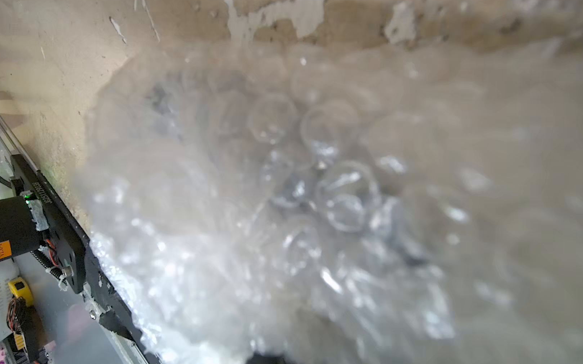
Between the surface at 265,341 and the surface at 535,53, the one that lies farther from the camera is the surface at 265,341.
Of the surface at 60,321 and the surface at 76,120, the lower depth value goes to the surface at 76,120.
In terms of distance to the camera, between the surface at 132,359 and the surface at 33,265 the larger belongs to the surface at 33,265.
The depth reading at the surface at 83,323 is 298 millimetres.
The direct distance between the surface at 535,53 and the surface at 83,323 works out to 451 millimetres.
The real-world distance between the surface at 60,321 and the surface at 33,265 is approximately 115 millimetres.
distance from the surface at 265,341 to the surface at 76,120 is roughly 214 millimetres
